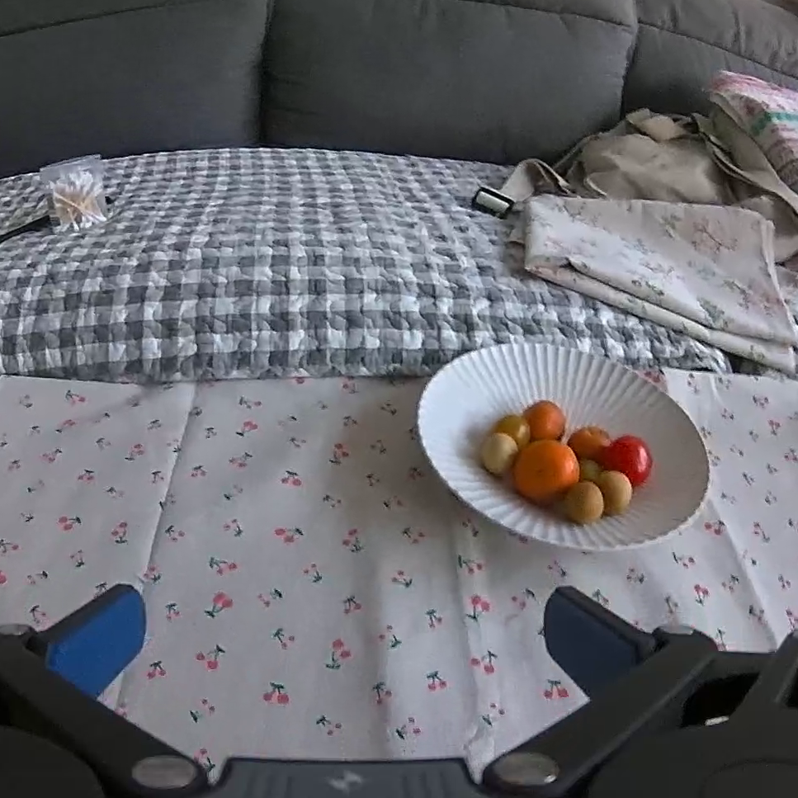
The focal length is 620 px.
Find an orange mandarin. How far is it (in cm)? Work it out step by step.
Pixel: (546, 470)
Edges: (518, 494), (569, 448)
Size in pixels = √((569 - 518)² + (494 - 448)²) = 69 px
Actual size ≈ 4.4 cm
Distance from the camera = focal length · actual size / size in pixels = 620 · 4.4 / 69 = 39.5 cm
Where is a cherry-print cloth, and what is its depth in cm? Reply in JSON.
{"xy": [312, 535], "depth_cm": 39.0}
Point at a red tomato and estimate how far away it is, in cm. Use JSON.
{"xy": [626, 457], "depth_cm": 38.4}
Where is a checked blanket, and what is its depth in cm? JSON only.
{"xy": [229, 279], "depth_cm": 51.2}
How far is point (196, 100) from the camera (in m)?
0.835
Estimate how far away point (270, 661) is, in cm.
32.3
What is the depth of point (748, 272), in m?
0.557
